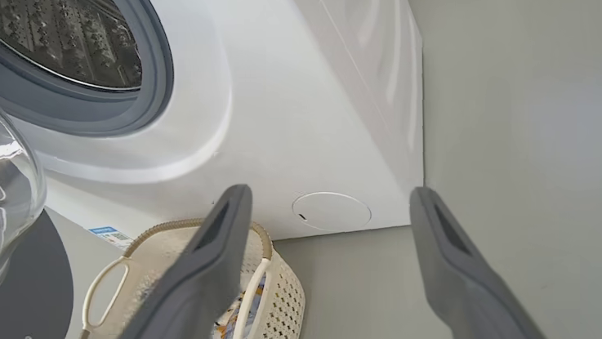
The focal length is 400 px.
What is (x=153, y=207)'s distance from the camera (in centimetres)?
62.8

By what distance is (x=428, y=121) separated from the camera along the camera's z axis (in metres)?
0.650

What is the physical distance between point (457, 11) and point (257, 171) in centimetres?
56.2

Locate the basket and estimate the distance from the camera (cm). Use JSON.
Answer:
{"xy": [277, 311], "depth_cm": 47.8}

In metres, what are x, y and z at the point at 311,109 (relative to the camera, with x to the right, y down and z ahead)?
(0.011, -0.058, 0.390)

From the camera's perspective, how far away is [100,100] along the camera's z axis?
1.739 feet

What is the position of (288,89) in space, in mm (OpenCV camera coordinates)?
(-11, -74, 373)

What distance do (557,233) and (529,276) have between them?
0.199ft

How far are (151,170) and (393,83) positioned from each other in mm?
341

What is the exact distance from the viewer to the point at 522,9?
0.688 meters

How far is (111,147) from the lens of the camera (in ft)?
1.784

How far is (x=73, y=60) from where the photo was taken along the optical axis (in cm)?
56.6

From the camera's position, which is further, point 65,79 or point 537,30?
point 537,30

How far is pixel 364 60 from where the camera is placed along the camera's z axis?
417 millimetres

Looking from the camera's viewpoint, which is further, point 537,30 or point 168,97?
point 537,30

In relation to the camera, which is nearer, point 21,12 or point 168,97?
point 168,97

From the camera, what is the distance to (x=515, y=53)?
0.637 meters

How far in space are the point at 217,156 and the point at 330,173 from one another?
13.5cm
